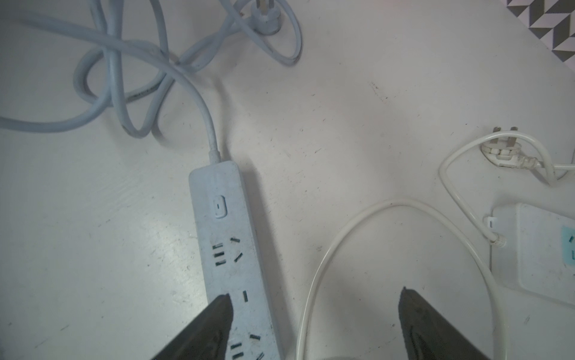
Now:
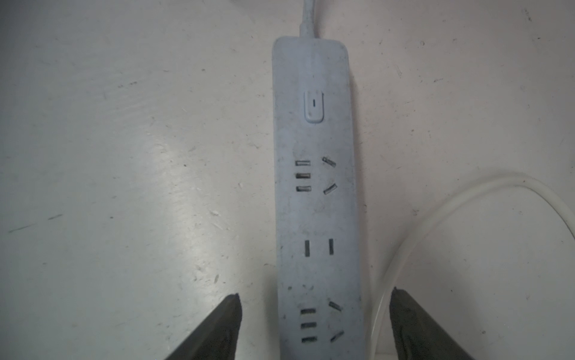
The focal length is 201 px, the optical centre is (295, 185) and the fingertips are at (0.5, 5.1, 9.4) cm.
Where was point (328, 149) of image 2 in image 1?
[233, 231]
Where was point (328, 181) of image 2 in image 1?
[236, 252]
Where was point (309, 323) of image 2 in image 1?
[238, 353]
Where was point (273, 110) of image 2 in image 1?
[194, 217]
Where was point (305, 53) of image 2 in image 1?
[209, 175]
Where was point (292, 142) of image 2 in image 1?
[208, 234]
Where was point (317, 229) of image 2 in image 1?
[234, 287]
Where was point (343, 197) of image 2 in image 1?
[248, 260]
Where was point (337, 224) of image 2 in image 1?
[247, 279]
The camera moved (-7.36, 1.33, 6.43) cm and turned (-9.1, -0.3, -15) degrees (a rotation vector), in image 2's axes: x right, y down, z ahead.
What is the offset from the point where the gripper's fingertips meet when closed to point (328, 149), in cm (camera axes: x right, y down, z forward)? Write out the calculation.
Same point in image 1: (233, 231)
Lens distortion: small
Corrected for the turn = (233, 231) rotated by (9.1, 0.3, 15) degrees = (230, 182)
Disparity in x = 230 - 328 = -98 px
Pixels from centre = 230 - 295 = -65 px
Depth = (focal length * move right - pixels from centre * move ahead) / disparity = (201 * (-7.36) - (-65) * 6.43) / (-98) = (-1479.36 - (-417.95)) / (-98) = -1061.41 / (-98) = 10.8 cm
Right of the camera = (x - centre x) * depth / focal length = (328 - 295) * 10.8 / 201 = 1.8 cm
Down from the camera = (y - centre y) * depth / focal length = (149 - 185) * 10.8 / 201 = -1.9 cm
From the fingertips = (right, down, depth) - fingertips = (1.8, -1.9, 10.8) - (0.5, 5.1, 9.4) = (1.3, -7.0, 1.4) cm
Is that point where the fingertips would close? no
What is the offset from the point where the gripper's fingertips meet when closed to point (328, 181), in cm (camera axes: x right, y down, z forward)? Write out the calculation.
Same point in image 1: (236, 252)
Lens distortion: small
Corrected for the turn = (236, 252) rotated by (9.1, 0.3, 15) degrees = (228, 202)
Disparity in x = 228 - 328 = -100 px
Pixels from centre = 228 - 295 = -67 px
Depth = (focal length * move right - pixels from centre * move ahead) / disparity = (201 * (-7.36) - (-67) * 6.43) / (-100) = (-1479.36 - (-430.81)) / (-100) = -1048.55 / (-100) = 10.5 cm
Right of the camera = (x - centre x) * depth / focal length = (328 - 295) * 10.5 / 201 = 1.7 cm
Down from the camera = (y - centre y) * depth / focal length = (181 - 185) * 10.5 / 201 = -0.2 cm
From the fingertips = (right, down, depth) - fingertips = (1.7, -0.2, 10.5) - (0.5, 5.1, 9.4) = (1.2, -5.3, 1.1) cm
Is that point where the fingertips would close? no
